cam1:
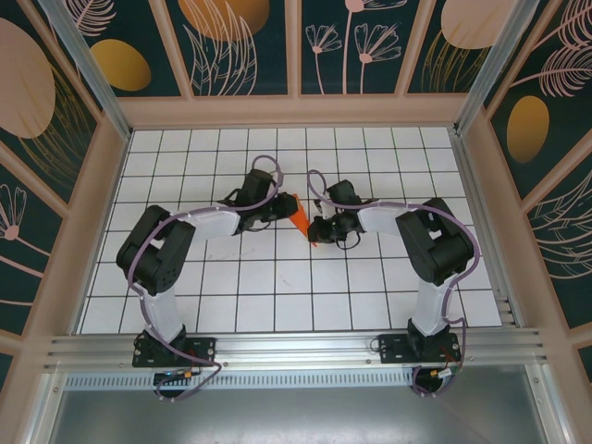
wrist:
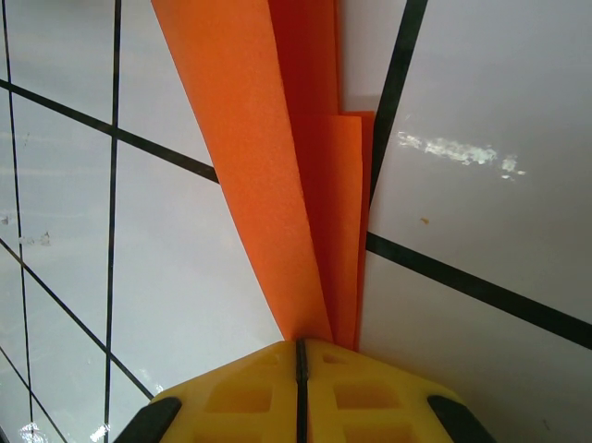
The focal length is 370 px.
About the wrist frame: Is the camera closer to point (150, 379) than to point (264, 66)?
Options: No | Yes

No

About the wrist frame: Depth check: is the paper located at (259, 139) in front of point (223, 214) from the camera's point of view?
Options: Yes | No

Yes

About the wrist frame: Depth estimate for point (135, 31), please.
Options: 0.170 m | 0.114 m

0.114 m

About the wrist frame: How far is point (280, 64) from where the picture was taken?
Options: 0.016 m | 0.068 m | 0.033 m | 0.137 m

0.068 m

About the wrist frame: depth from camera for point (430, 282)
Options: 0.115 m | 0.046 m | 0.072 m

0.072 m

